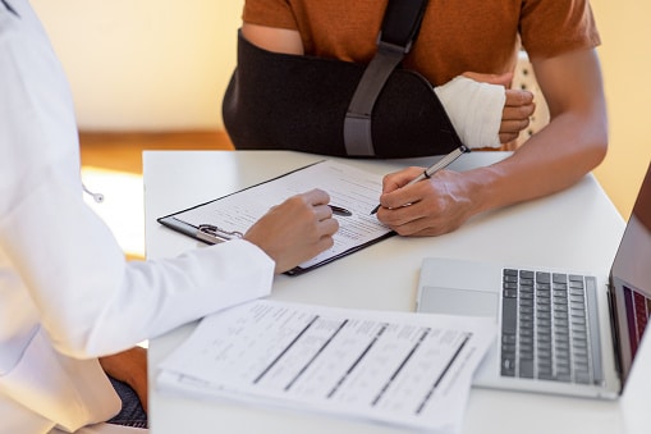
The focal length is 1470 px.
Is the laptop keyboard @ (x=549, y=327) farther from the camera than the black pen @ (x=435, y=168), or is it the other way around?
the black pen
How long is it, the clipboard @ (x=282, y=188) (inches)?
11.7 inches
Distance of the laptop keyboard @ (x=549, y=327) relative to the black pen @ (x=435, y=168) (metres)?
0.372 metres
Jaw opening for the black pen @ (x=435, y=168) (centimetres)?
1.1 centimetres
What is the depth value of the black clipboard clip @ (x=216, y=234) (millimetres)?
1874 millimetres
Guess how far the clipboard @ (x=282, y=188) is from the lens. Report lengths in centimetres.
204.8 centimetres
